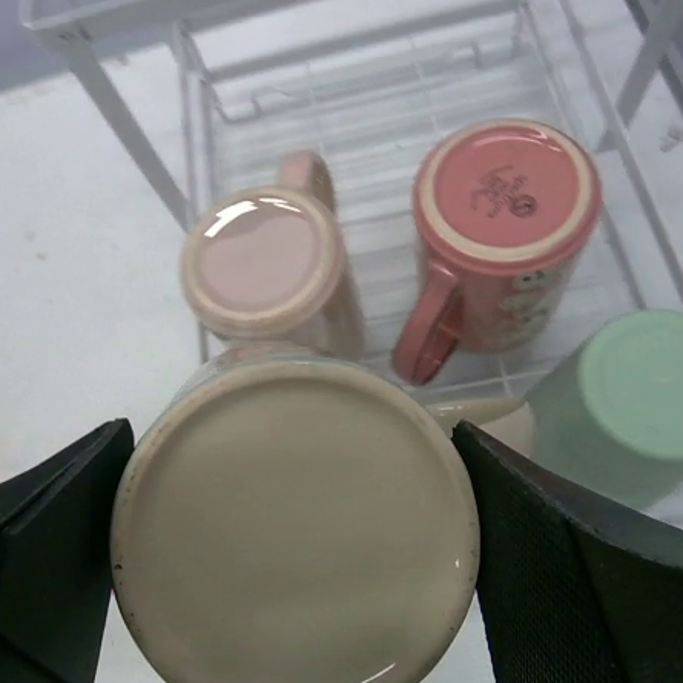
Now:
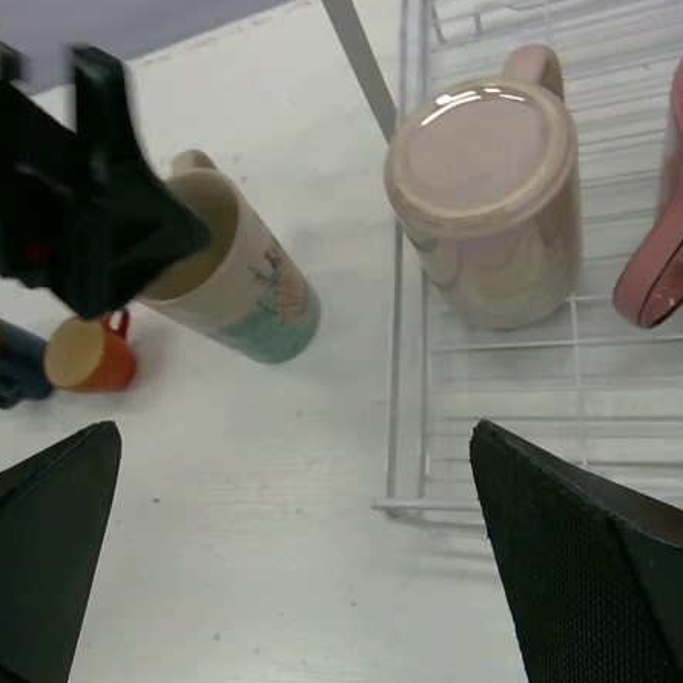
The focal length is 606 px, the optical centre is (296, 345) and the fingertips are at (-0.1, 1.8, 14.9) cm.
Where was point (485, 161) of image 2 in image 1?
[269, 269]
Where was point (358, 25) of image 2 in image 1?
[139, 132]
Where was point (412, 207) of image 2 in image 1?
[209, 311]
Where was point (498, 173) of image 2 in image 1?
[281, 278]
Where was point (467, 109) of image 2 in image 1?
[246, 220]
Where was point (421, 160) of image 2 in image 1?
[211, 269]
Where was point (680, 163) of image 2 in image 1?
[426, 259]
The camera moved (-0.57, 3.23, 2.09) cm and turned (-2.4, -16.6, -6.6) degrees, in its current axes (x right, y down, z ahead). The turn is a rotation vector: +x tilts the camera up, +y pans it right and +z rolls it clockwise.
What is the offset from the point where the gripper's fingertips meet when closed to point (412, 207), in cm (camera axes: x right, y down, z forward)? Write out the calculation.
In image 1: (209, 311)
Lens distortion: small
Without the rotation = (209, 311) rotated by (2.4, 16.6, 6.6) degrees = (391, 286)
Shift in y = 286 - 207 = 79 px
Pixels from centre = 286 - 345 = -59 px
Depth = (focal length * move down - pixels from centre * move ahead) / shift = (606 * 3.23 - (-59) * 2.09) / 79 = (1957.38 - (-123.31)) / 79 = 2080.69 / 79 = 26.3 cm
Right of the camera = (x - centre x) * depth / focal length = (412 - 296) * 26.3 / 606 = 5.0 cm
Down from the camera = (y - centre y) * depth / focal length = (207 - 345) * 26.3 / 606 = -6.0 cm
Offset = (right, down, depth) - fingertips = (5.0, -6.0, 26.3) - (-0.1, 1.8, 14.9) = (5.1, -7.8, 11.4) cm
Between the fingers? no
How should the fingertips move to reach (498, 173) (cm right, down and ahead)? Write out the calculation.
In image 1: (281, 278)
Lens distortion: small
Without the rotation = (281, 278) rotated by (2.4, 16.6, 6.6) degrees = (470, 258)
Shift in y = 258 - 173 = 85 px
Pixels from centre = 258 - 345 = -87 px
Depth = (focal length * move down - pixels from centre * move ahead) / shift = (606 * 3.23 - (-87) * 2.09) / 85 = (1957.38 - (-181.83)) / 85 = 2139.21 / 85 = 25.2 cm
Right of the camera = (x - centre x) * depth / focal length = (498 - 296) * 25.2 / 606 = 8.4 cm
Down from the camera = (y - centre y) * depth / focal length = (173 - 345) * 25.2 / 606 = -7.2 cm
Offset = (right, down, depth) - fingertips = (8.4, -7.2, 25.2) - (-0.1, 1.8, 14.9) = (8.5, -9.0, 10.3) cm
Between the fingers? no
